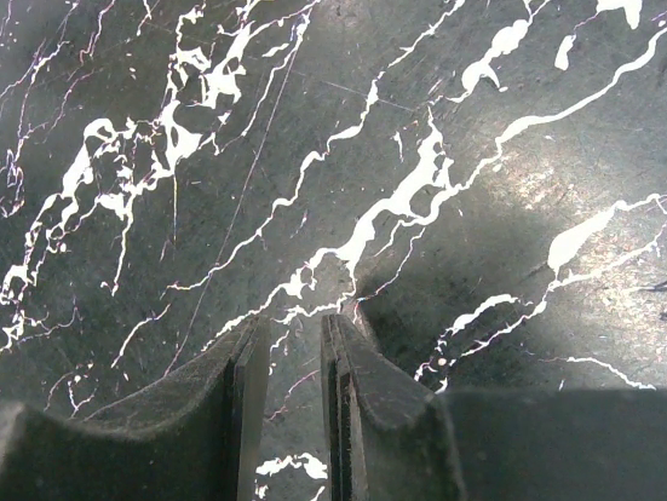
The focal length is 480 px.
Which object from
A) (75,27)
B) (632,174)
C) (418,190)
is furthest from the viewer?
(75,27)

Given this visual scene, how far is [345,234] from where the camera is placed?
19.7 centimetres

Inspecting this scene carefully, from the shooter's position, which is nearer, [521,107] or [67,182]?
[521,107]

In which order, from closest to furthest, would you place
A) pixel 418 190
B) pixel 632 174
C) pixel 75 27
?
1. pixel 632 174
2. pixel 418 190
3. pixel 75 27

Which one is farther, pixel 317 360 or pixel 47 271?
pixel 47 271

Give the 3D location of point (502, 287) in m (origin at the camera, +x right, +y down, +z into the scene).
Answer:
(0.062, 0.014, 0.176)

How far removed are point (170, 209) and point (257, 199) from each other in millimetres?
49

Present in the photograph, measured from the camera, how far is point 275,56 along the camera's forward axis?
20.6cm

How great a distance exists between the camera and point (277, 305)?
20.9 cm

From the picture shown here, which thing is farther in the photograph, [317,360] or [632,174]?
[317,360]

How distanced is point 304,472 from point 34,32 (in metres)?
0.271

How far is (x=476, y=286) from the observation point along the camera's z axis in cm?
17.9

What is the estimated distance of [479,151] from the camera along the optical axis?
0.178 metres

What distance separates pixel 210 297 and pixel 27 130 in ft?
0.497

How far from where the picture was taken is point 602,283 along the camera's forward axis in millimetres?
164

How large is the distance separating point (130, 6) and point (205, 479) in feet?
0.782

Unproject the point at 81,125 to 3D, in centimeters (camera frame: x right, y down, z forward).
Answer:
(-13.3, -6.6, 24.9)

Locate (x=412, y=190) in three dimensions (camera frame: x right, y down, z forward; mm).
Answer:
(30, -23, 187)

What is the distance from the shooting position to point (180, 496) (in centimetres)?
6.1

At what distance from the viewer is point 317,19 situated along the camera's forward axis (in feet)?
0.653

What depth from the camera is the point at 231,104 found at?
0.705 feet

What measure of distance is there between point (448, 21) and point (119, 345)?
0.215 meters

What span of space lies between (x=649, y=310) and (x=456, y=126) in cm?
9.1
